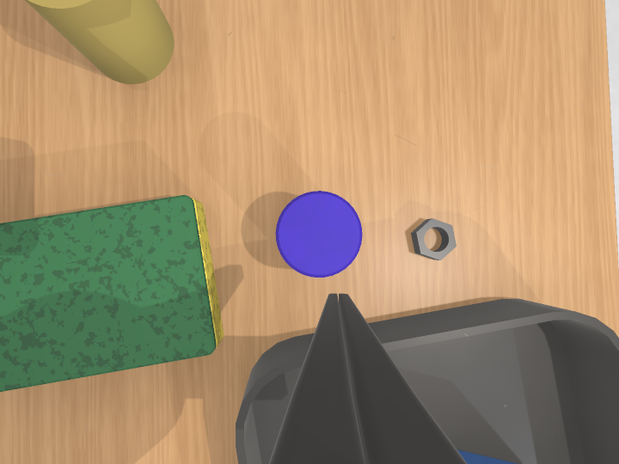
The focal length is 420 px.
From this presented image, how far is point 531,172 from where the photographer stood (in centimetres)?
23.2

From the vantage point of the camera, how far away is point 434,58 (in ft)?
0.76

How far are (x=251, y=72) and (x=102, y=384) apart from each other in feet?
0.59

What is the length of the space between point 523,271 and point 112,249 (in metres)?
0.21

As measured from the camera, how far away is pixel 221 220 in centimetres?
22.3

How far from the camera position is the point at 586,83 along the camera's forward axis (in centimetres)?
23.6

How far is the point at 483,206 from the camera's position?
9.06 inches

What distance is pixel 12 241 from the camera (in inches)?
7.38

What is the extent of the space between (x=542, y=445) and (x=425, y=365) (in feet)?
0.25

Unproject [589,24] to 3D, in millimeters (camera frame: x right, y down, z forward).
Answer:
(157, -116, 237)

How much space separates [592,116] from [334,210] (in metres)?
0.17

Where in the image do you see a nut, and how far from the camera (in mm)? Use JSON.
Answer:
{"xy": [445, 236], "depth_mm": 222}

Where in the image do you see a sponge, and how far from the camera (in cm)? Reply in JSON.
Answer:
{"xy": [106, 291], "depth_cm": 18.9}

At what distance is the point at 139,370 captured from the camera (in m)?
0.22

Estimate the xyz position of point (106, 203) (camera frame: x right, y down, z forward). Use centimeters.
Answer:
(-10.6, -1.5, 22.0)

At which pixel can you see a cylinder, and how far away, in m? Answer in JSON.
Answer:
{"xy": [319, 234], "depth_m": 0.181}

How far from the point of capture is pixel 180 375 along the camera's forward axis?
21.9cm
